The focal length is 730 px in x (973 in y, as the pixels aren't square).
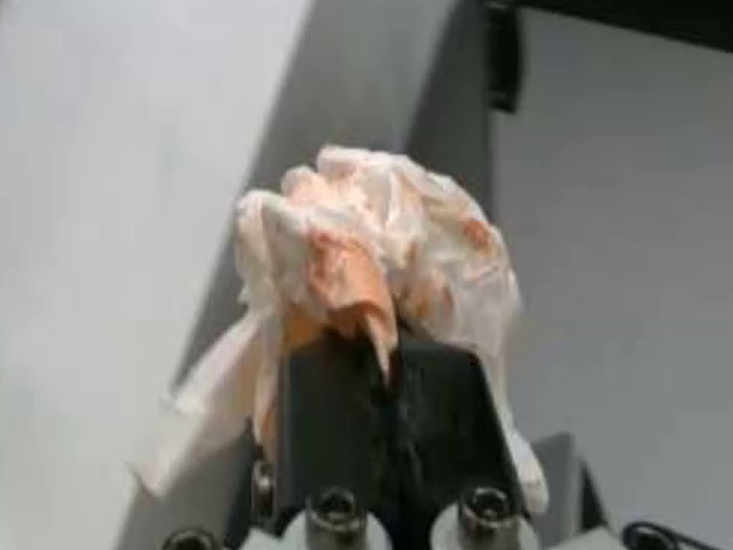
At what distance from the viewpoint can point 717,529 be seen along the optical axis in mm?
2582

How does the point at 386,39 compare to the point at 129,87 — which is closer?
the point at 129,87

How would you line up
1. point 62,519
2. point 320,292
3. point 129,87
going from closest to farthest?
point 320,292, point 62,519, point 129,87

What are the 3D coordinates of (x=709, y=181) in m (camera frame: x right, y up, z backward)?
(1.339, 0.271, -3.022)

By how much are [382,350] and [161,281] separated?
2.857ft

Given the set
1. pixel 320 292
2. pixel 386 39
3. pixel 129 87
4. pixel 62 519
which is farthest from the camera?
pixel 386 39

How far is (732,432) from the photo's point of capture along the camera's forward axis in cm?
269.1

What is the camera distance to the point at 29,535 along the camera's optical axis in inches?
34.13

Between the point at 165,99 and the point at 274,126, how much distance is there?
16.3 centimetres

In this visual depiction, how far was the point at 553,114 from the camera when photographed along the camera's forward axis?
326.2 cm

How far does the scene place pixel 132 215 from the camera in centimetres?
99.2

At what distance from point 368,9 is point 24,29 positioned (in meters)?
0.561

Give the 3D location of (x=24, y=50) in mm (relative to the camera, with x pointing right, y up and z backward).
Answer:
(-542, 267, -1130)

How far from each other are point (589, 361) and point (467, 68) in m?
2.027

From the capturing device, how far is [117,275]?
96.6cm

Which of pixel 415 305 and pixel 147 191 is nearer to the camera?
pixel 415 305

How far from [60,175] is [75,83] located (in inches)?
4.67

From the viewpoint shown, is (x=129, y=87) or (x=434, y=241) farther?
(x=129, y=87)

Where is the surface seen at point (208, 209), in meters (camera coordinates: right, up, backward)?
(-0.214, 0.065, -0.973)

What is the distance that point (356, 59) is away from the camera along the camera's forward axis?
4.084 feet

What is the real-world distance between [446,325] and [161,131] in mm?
951

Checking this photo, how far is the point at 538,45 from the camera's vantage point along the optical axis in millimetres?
3396

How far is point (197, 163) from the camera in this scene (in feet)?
3.280
